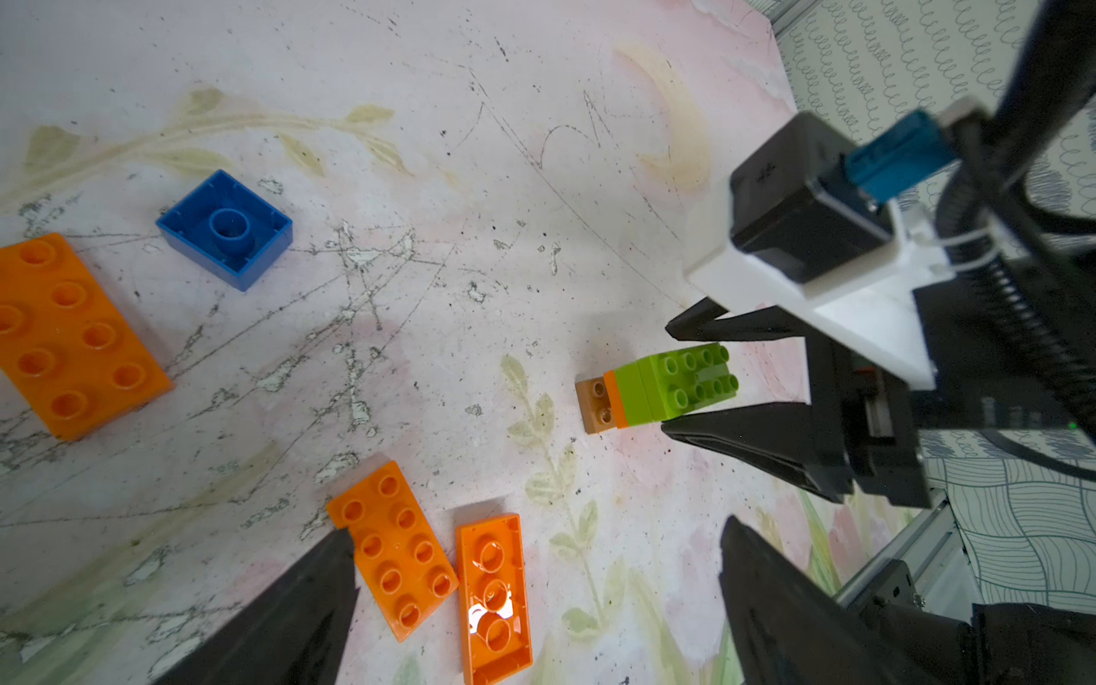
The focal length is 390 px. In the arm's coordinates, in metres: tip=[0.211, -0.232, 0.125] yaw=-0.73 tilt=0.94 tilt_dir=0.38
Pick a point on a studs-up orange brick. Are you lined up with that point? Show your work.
Studs-up orange brick: pixel (401, 560)
Going straight down, the gripper lands at: (425, 518)
Gap right in the picture ~ -0.009 m
Gap up in the picture ~ -0.016 m
Picture right, in the arm's axes = (cos(yaw), sin(yaw)) = (cos(-0.73), sin(-0.73)) = (0.745, -0.667)
Picture up, in the arm's axes = (-sin(yaw), cos(yaw)) = (0.667, 0.745)
Move = gap right * picture right + gap up * picture up = -0.009 * (0.745, -0.667) + (-0.016) * (0.667, 0.745) = (-0.017, -0.006) m
Target = tip + move = (0.211, -0.232) + (-0.017, -0.006) = (0.194, -0.238) m
Distance to move = sqrt((-0.017)**2 + (-0.006)**2) = 0.018 m
Lined up (within 0.02 m)? 0.018 < 0.02, so yes
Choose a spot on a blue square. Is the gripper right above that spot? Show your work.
Blue square: pixel (222, 226)
Going straight down, the gripper lands at: (425, 518)
Gap right in the picture ~ -0.097 m
Gap up in the picture ~ 0.108 m
Picture right, in the arm's axes = (cos(yaw), sin(yaw)) = (cos(-0.73), sin(-0.73)) = (0.745, -0.667)
Picture up, in the arm's axes = (-sin(yaw), cos(yaw)) = (0.667, 0.745)
Move = gap right * picture right + gap up * picture up = -0.097 * (0.745, -0.667) + 0.108 * (0.667, 0.745) = (0.000, 0.145) m
Target = tip + move = (0.211, -0.232) + (0.000, 0.145) = (0.211, -0.087) m
Distance to move = sqrt(0.000**2 + 0.145**2) = 0.145 m
Lined up (within 0.02 m)? 0.145 >= 0.02, so no
